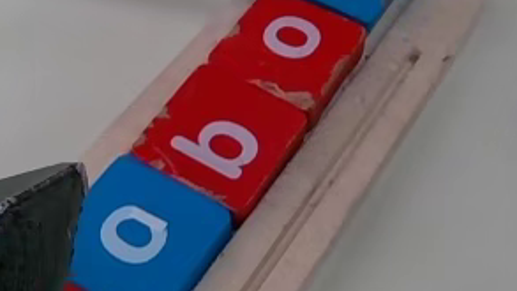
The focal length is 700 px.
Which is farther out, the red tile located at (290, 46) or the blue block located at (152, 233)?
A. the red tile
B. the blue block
A
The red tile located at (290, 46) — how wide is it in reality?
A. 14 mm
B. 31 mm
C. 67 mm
B
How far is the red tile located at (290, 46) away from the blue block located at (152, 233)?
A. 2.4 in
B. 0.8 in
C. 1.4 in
A
